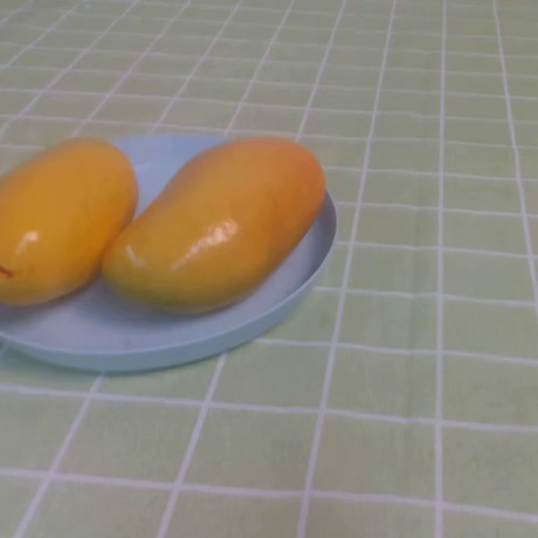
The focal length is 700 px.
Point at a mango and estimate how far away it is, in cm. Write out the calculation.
Location: (240, 205)
Edges: (170, 181), (269, 274)
Span in the image = √((269 - 170)² + (274 - 181)²) = 136 px
Real span ≈ 6.2 cm
Distance from the camera = focal length · real span / span in the image = 700 · 6.2 / 136 = 31.9 cm
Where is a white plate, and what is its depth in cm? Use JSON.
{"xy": [91, 330], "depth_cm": 31.0}
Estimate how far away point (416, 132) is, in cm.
46.6
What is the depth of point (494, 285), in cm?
35.0
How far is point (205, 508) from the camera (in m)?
0.248
